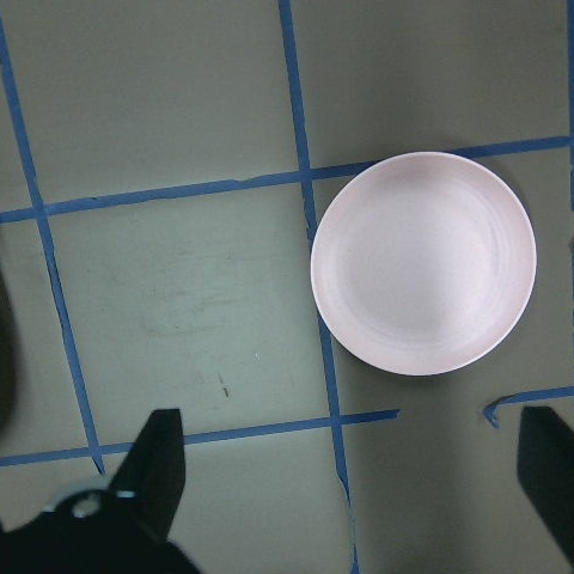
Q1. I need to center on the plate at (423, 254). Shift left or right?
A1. Measured against the claw, the plate at (423, 254) lies right.

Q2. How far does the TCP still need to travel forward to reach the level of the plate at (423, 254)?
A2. Along the tool axis, the plate at (423, 254) sits beyond the tool tip by 359 mm.

